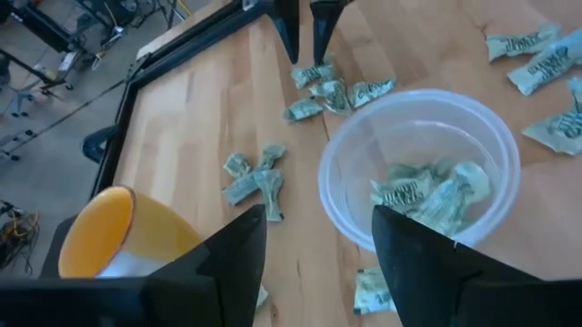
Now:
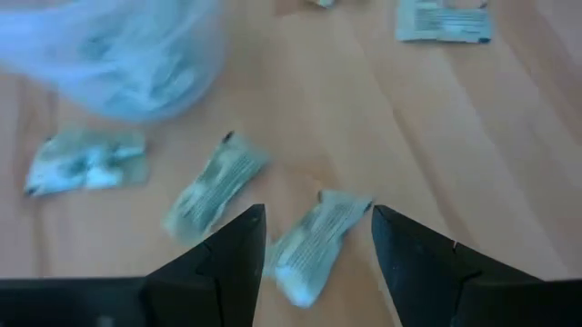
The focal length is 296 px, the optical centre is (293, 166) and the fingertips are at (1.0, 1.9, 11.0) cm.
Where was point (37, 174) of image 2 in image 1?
[361, 299]
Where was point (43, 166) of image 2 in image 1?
[365, 293]
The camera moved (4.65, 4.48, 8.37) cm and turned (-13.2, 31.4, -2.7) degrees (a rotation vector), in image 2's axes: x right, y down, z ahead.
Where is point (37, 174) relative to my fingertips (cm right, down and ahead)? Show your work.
Match in image 1: (361, 299)
Lens distortion: small
Corrected for the turn = (361, 299) rotated by (13.2, -31.4, 2.7) degrees = (190, 224)
Parallax in x = 190 - 37 = 153 px
Pixels from centre = 190 - 293 = -103 px
Depth = (focal length * move right - pixels from centre * move ahead) / parallax = (296 * 4.65 - (-103) * 8.37) / 153 = (1376.4 - (-862.11)) / 153 = 2238.51 / 153 = 14.6 cm
Right of the camera: about -12.8 cm
Down from the camera: about 0.4 cm
Offset = (right, down, depth) - fingertips = (-12.8, 0.4, 14.6) - (1.0, 1.9, 11.0) = (-13.8, -1.5, 3.6) cm
Between the fingers? no
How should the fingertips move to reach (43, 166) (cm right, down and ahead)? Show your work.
Match in image 1: (365, 293)
Lens distortion: small
Corrected for the turn = (365, 293) rotated by (13.2, -31.4, 2.7) degrees = (194, 218)
Parallax in x = 194 - 43 = 151 px
Pixels from centre = 194 - 293 = -99 px
Depth = (focal length * move right - pixels from centre * move ahead) / parallax = (296 * 4.65 - (-99) * 8.37) / 151 = (1376.4 - (-828.63)) / 151 = 2205.03 / 151 = 14.6 cm
Right of the camera: about -12.6 cm
Down from the camera: about 0.0 cm
Offset = (right, down, depth) - fingertips = (-12.6, 0.0, 14.6) - (1.0, 1.9, 11.0) = (-13.6, -1.9, 3.6) cm
Between the fingers? no
